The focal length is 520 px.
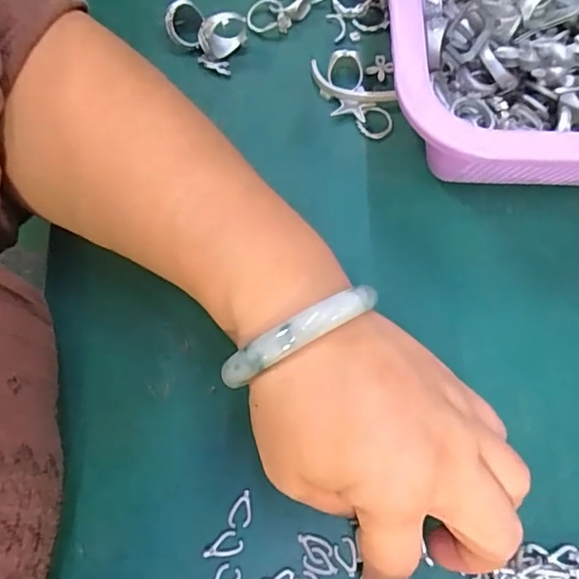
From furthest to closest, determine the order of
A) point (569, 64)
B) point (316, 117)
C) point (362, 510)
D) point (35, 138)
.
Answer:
point (316, 117) → point (569, 64) → point (35, 138) → point (362, 510)

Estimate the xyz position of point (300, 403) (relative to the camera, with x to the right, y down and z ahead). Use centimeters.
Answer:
(0.4, 3.8, 17.3)

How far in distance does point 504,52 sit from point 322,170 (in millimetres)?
108

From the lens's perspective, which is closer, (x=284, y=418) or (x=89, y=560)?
(x=284, y=418)

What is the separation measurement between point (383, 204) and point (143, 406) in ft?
0.529

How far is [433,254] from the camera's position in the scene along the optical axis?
0.896 ft

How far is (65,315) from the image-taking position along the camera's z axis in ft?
0.857

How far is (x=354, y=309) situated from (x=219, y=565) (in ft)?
0.437

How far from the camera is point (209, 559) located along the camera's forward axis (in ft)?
0.745

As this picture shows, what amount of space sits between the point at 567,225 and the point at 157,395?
0.228 m

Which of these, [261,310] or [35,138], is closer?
[261,310]

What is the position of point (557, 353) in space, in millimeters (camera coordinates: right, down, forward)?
(134, 32, 257)

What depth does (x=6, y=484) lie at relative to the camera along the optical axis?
0.175 metres

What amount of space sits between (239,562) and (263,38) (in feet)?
0.921

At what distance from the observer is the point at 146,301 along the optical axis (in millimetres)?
264

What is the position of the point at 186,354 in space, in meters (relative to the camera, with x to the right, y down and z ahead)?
(-0.051, 0.032, 0.255)

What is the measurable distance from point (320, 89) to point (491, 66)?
0.298 feet

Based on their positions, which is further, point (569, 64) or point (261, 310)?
point (569, 64)

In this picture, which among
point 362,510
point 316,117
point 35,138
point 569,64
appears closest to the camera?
point 362,510

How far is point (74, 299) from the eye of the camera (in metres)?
0.262

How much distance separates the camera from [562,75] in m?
0.256

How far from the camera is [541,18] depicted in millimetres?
281

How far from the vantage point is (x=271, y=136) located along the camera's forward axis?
29.1 centimetres
